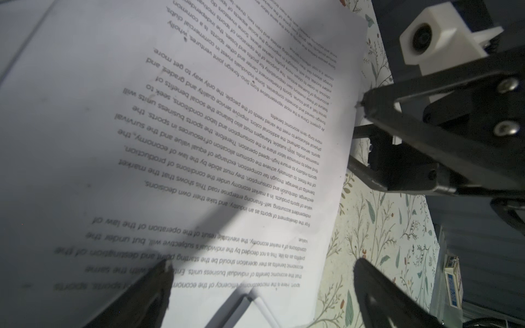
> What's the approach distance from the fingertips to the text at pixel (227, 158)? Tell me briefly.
Approx. 49mm.
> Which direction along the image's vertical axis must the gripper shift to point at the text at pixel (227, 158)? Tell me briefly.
Up, in the camera frame.
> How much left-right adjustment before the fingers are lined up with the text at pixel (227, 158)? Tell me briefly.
Best guess: 22mm to the left.
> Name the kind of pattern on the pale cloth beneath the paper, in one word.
floral
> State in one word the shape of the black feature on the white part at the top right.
round
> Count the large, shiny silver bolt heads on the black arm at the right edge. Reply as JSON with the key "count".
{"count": 2}
